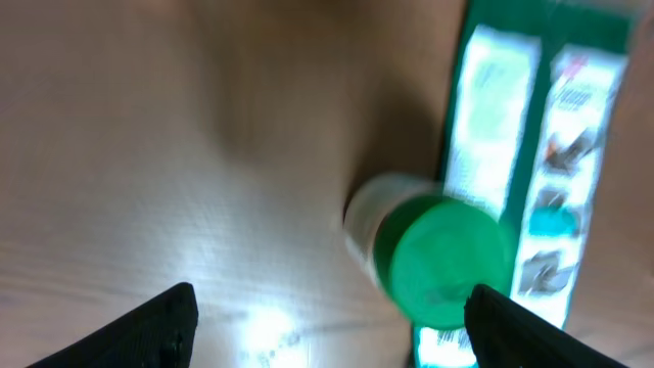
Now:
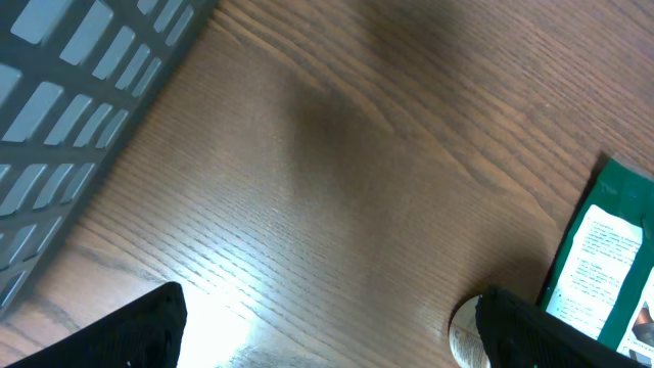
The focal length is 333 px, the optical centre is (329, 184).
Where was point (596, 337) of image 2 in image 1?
[504, 186]
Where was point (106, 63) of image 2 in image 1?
out of view
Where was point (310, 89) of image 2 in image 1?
out of view
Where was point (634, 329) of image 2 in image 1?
[546, 162]
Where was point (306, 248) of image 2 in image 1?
[137, 201]
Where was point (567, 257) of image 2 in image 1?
[456, 108]
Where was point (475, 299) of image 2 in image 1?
[364, 190]
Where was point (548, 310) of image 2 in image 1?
[448, 175]
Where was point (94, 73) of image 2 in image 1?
out of view
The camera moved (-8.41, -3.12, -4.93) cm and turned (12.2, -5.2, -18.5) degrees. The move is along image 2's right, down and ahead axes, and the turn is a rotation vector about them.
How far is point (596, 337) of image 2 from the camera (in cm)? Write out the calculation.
In image 1: (504, 186)
Lens distortion: small
Corrected for the turn = (504, 186) rotated by (-12.2, 5.2, 18.5) degrees = (530, 326)
Disparity in x = 530 - 596 = -66 px
Pixels from centre = 530 - 329 = 201 px
Depth = (focal length * move right - pixels from centre * move ahead) / disparity = (333 * (-8.41) - 201 * (-4.93)) / (-66) = (-2800.53 - (-990.93)) / (-66) = -1809.6 / (-66) = 27.4 cm
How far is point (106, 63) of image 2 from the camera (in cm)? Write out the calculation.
In image 1: out of view, so can't triangulate
Depth ≈ 14.8 cm
